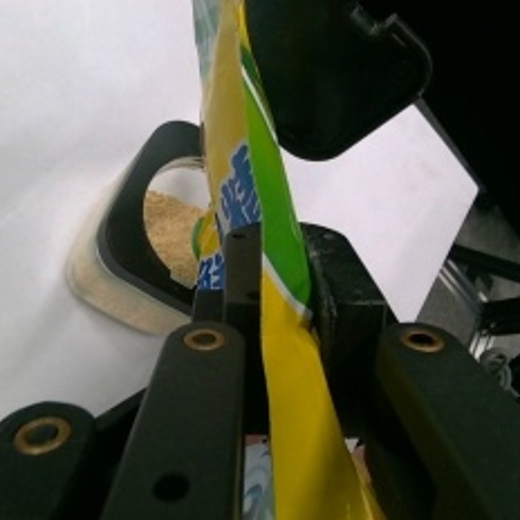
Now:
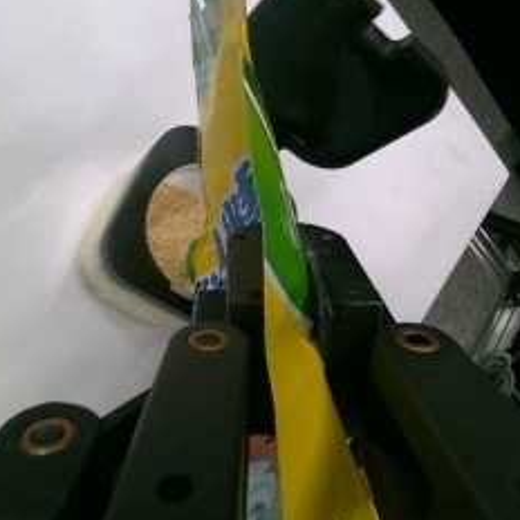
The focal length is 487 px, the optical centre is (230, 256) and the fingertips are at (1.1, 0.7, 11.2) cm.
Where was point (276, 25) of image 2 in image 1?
[270, 10]
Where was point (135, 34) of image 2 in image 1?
[118, 54]
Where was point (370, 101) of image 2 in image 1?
[358, 85]
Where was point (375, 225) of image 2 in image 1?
[359, 237]
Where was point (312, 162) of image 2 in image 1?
[301, 155]
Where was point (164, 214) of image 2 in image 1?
[155, 220]
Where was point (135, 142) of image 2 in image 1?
[121, 153]
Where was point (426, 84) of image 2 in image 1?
[411, 64]
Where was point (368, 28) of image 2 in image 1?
[355, 8]
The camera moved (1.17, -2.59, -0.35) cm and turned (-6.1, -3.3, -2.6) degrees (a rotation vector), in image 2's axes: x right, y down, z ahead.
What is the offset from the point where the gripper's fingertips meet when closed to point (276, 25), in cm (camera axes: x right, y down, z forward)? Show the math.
Same point in image 1: (270, 10)
Lens distortion: small
Corrected for the turn = (270, 10) rotated by (6.1, 3.3, 2.6) degrees = (315, -58)
Shift in y = -58 − 25 = -83 px
Pixels from centre = -58 − 256 = -314 px
Depth = (focal length × move down − pixels from centre × move ahead) / shift = (487 × (-2.59) − (-314) × (-0.35)) / (-83) = (-1261.33 − 109.9) / (-83) = -1371.23 / (-83) = 16.5 cm
Right of the camera = (x − centre x) × depth / focal length = (276 − 230) × 16.5 / 487 = 1.6 cm
Down from the camera = (y − centre y) × depth / focal length = (25 − 256) × 16.5 / 487 = -7.8 cm
From the fingertips = (right, down, depth) − fingertips = (1.6, -7.8, 16.5) − (1.1, 0.7, 11.2) = (0.5, -8.5, 5.3) cm
Between the fingers? no
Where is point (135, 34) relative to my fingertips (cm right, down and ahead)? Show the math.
Same point in image 1: (118, 54)
Lens distortion: small
Corrected for the turn = (118, 54) rotated by (6.1, 3.3, 2.6) degrees = (153, -12)
Shift in y = -12 − 34 = -46 px
Pixels from centre = -12 − 256 = -268 px
Depth = (focal length × move down − pixels from centre × move ahead) / shift = (487 × (-2.59) − (-268) × (-0.35)) / (-46) = (-1261.33 − 93.8) / (-46) = -1355.13 / (-46) = 29.5 cm
Right of the camera ≈ -5.8 cm
Down from the camera ≈ -13.6 cm
From the fingertips = (right, down, depth) − fingertips = (-5.8, -13.6, 29.5) − (1.1, 0.7, 11.2) = (-6.9, -14.3, 18.3) cm
Between the fingers? no
